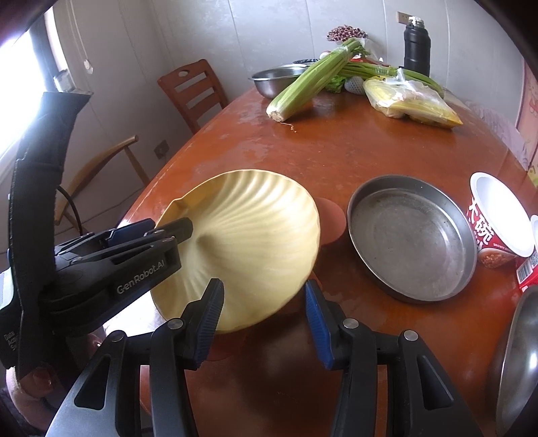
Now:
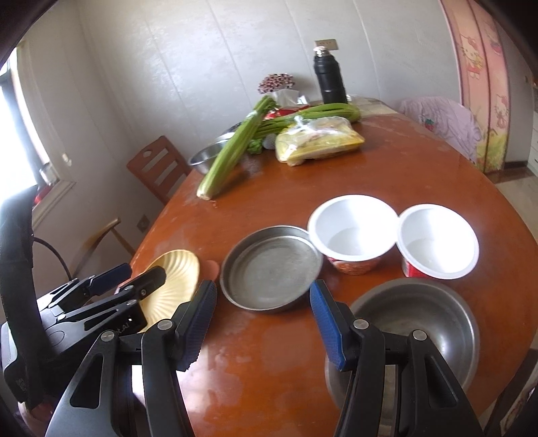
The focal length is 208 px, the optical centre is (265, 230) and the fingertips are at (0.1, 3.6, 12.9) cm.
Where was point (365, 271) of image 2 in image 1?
[496, 266]
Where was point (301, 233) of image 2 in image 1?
[440, 197]
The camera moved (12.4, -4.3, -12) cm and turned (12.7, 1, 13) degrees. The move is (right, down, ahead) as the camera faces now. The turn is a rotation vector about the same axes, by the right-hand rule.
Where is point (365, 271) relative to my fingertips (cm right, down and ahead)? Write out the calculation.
Match in image 1: (496, 266)
Lens distortion: too large to triangulate
Depth ≈ 22.4 cm
Right of the camera ≈ 12.0 cm
Down from the camera ≈ 4.9 cm
From the fingertips = (right, down, depth) - fingertips = (12.0, 4.9, 22.4) - (0.1, 3.6, 12.9) = (11.9, 1.3, 9.5) cm
If I closed now, would that point be between the fingertips? no
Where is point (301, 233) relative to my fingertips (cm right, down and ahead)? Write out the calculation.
Match in image 1: (440, 197)
Lens distortion: too large to triangulate
Depth ≈ 29.1 cm
Right of the camera = (x - centre x) × depth / focal length = (301 - 265) × 29.1 / 208 = 5.0 cm
Down from the camera = (y - centre y) × depth / focal length = (233 - 230) × 29.1 / 208 = 0.4 cm
From the fingertips = (right, down, depth) - fingertips = (5.0, 0.4, 29.1) - (0.1, 3.6, 12.9) = (4.9, -3.2, 16.2) cm
If I closed now, would that point be between the fingertips? no
